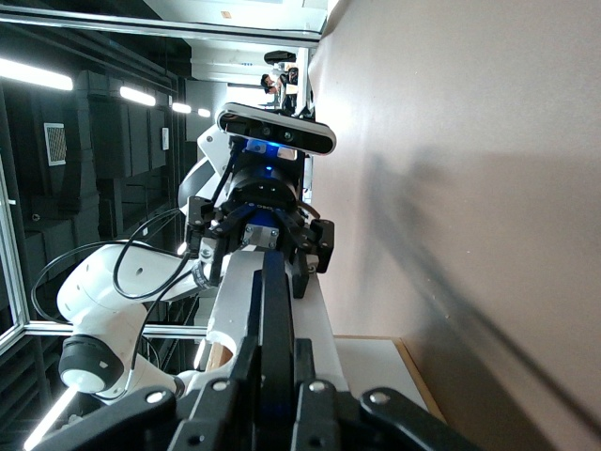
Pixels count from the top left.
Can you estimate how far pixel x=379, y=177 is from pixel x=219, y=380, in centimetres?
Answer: That's roughly 45.9 centimetres.
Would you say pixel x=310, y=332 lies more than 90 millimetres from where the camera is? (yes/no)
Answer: yes
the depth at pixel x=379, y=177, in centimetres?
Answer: The camera is 54.0 centimetres from pixel x=379, y=177.
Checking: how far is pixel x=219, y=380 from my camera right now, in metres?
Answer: I'd estimate 0.121 metres.
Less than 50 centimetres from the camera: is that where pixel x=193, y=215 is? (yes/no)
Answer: yes
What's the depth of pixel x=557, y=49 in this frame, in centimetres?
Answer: Its depth is about 20.5 centimetres.
